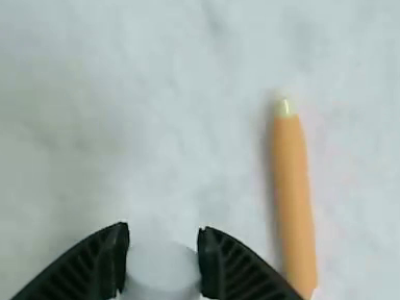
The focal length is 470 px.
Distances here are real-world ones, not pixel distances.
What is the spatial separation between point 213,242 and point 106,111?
5.9cm

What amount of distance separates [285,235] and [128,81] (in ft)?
0.249

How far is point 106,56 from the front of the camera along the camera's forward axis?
5.79 inches

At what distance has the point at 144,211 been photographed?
0.548 ft

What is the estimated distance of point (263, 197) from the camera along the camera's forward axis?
0.543ft

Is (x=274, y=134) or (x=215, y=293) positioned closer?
(x=215, y=293)

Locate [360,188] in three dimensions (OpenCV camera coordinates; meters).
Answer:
(0.055, 0.014, 0.165)

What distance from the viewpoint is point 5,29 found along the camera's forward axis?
5.64 inches

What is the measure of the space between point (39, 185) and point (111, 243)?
5.6 cm

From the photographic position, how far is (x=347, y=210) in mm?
168

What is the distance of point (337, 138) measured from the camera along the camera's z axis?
159 mm

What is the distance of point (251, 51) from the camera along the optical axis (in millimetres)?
148

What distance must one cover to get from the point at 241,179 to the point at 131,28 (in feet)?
0.203

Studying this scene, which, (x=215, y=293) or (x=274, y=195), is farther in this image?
(x=274, y=195)

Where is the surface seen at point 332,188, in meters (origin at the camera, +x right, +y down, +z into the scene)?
(0.046, 0.014, 0.165)

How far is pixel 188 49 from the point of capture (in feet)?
0.482

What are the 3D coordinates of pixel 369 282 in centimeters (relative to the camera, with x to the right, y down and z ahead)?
(6.3, 5.0, 17.8)

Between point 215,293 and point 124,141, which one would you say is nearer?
point 215,293

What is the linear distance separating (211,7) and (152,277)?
0.080 meters

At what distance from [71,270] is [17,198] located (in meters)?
0.067

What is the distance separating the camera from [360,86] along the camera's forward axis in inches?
6.01
